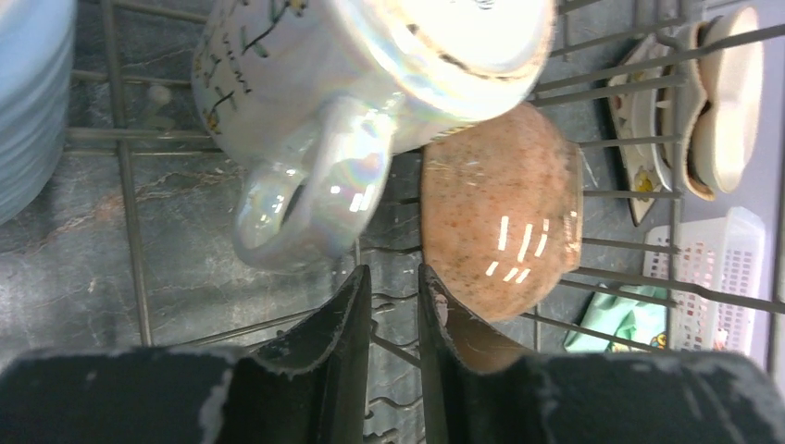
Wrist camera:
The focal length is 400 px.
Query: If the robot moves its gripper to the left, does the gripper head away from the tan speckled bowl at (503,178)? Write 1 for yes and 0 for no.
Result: 1
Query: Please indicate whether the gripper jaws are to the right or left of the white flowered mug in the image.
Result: Right.
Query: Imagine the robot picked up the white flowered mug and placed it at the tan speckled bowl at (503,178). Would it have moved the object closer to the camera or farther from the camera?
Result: Farther.
